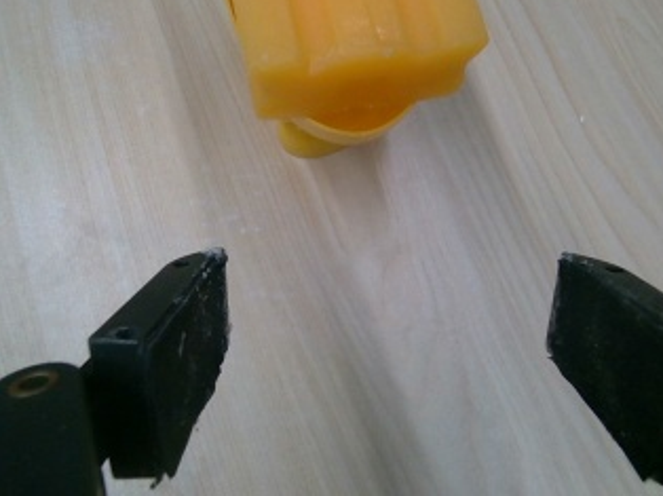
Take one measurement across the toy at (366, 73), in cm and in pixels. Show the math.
Real span ≈ 6.5 cm
Endpoints: (248, 73), (463, 73)
Span in pixels = 463 − 248 = 215 px
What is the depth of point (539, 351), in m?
0.198
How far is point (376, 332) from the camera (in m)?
0.193
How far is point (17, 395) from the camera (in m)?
0.060
